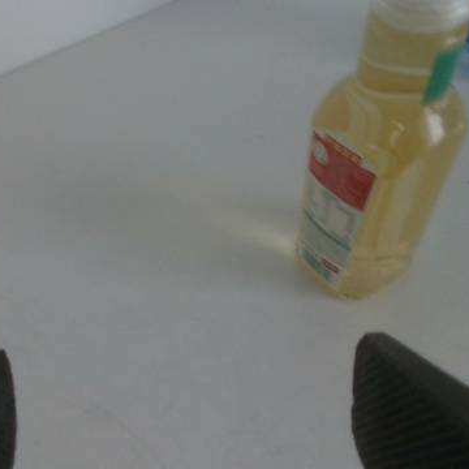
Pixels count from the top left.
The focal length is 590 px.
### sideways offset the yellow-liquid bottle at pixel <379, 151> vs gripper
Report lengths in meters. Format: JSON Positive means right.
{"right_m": 0.089}

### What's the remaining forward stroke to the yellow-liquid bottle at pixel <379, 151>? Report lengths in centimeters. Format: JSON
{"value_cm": 15.7}

